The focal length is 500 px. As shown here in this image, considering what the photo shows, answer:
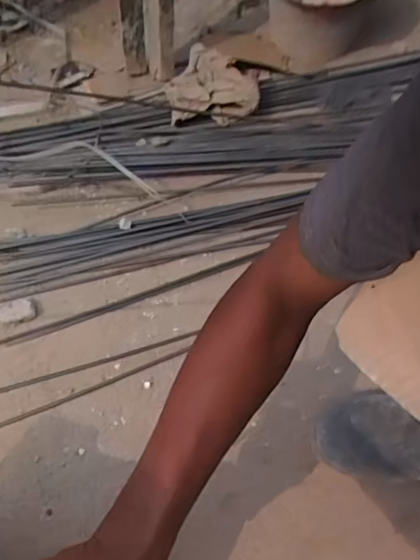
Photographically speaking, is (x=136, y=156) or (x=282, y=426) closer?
(x=282, y=426)

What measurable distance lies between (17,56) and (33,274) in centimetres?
68.1

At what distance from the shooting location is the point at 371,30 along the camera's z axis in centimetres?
106.4

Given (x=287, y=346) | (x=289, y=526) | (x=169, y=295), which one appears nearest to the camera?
(x=287, y=346)

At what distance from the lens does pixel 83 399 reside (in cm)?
73.1

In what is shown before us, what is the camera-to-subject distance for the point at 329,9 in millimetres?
946

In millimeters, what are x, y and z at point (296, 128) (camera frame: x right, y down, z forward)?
(171, -300, 991)

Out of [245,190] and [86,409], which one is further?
[245,190]

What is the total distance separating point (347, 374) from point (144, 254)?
384 millimetres

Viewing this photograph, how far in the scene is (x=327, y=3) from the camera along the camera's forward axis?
0.93 m

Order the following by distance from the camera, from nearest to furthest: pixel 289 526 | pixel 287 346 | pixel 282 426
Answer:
pixel 287 346 → pixel 289 526 → pixel 282 426

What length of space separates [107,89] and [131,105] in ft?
0.30

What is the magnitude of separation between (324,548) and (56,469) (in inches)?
14.07

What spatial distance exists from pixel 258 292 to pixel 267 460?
34.4 cm

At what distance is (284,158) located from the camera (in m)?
0.94

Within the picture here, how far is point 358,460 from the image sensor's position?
2.001ft

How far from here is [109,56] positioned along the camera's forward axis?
120.2cm

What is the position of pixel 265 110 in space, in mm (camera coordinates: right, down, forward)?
(112, -341, 1006)

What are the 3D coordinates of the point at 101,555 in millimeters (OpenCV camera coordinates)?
(-75, 191, 350)

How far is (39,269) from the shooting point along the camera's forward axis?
86.1 cm

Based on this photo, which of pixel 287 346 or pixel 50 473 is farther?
pixel 50 473

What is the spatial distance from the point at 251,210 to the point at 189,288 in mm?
184

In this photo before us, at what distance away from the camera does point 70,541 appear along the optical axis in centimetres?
61.6
